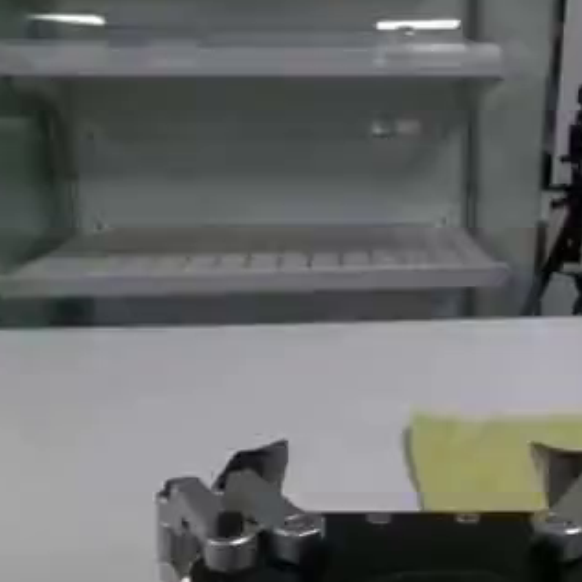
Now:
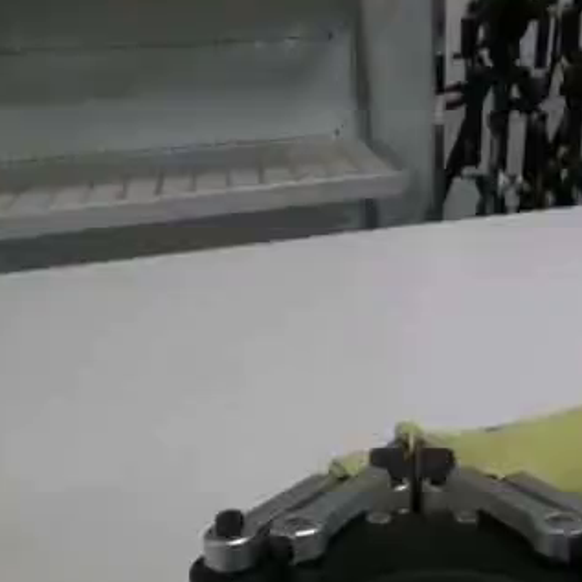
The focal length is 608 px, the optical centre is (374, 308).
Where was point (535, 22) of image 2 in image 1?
out of view
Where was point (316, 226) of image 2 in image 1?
[416, 307]
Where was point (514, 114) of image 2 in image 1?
out of view
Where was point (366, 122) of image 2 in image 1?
[471, 214]
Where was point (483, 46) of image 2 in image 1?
out of view
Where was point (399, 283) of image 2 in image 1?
[492, 370]
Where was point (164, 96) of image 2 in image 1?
[291, 180]
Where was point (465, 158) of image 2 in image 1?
[566, 255]
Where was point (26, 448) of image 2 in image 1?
[170, 473]
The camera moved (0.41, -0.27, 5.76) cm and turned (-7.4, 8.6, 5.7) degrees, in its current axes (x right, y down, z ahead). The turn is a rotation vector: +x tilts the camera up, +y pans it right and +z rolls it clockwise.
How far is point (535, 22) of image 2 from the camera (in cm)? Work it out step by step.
Match in image 1: out of view, so can't triangulate
Depth ≈ 104.9 cm
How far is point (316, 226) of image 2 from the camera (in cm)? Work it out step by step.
Match in image 1: (416, 307)
Lens distortion: small
Without the rotation = (416, 307) rotated by (7.4, -8.6, -5.7) degrees = (320, 228)
Shift in x = 320 - 316 = 4 px, too small to triangulate
Depth ≈ 139.0 cm
